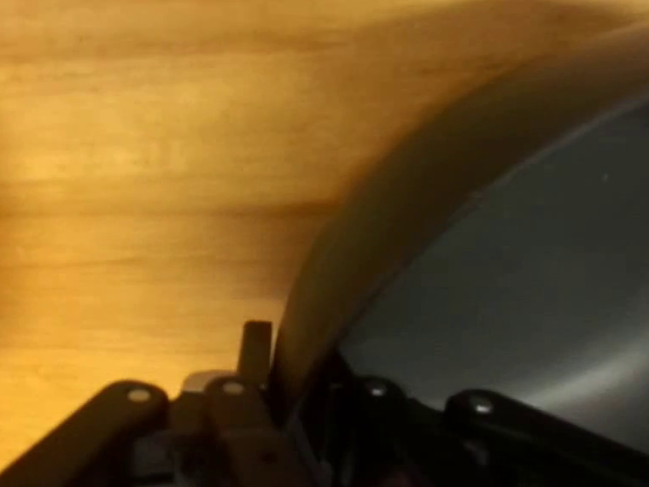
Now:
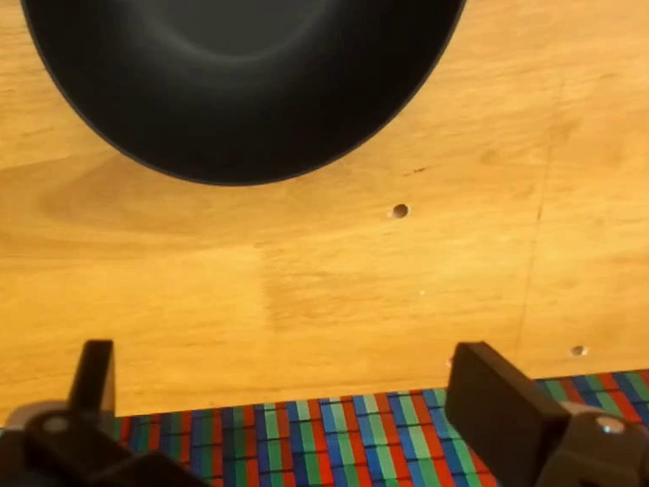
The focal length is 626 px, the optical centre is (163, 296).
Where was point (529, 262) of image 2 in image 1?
out of view
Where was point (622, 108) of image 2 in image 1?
hidden
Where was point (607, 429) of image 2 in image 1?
on the gripper
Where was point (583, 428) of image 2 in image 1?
on the gripper
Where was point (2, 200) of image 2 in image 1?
out of view
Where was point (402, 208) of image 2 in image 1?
hidden
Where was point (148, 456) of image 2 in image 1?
on the gripper
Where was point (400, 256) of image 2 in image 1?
out of view
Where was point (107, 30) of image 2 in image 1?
out of view
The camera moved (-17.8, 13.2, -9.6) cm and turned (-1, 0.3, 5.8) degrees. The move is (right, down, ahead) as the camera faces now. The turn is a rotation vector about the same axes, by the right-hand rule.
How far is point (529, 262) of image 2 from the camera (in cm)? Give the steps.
Match in image 1: out of view, so can't triangulate
Depth by eye: about 39.5 cm
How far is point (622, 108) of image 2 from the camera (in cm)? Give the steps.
Match in image 1: hidden, so can't triangulate
Depth by eye: about 33.5 cm
